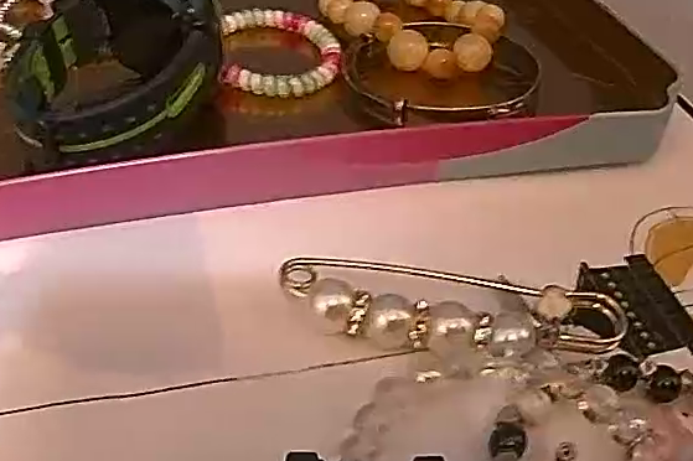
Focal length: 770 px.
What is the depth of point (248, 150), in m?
0.174
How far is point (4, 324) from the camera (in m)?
0.152
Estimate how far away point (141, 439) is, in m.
0.136
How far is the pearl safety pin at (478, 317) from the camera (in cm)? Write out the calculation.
Actual span ~ 7.6 cm
Endpoints: (288, 293), (623, 337)
Span in the image = sqrt((623 - 288)**2 + (337 - 293)**2) = 338 px
Depth = focal length * actual span / span in the image = 770 * 7.6 / 338 = 17.3 cm
